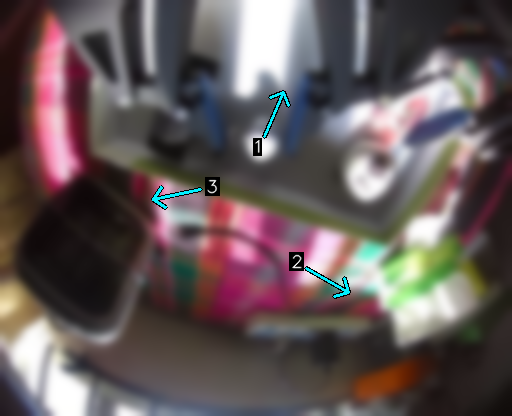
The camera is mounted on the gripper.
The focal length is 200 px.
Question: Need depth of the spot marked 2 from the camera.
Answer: 24.8 cm from the camera.

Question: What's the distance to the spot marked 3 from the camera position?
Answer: Close to 16.0 cm.

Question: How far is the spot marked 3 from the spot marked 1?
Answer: approx 13.8 cm

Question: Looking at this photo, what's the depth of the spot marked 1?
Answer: 10.9 cm or so.

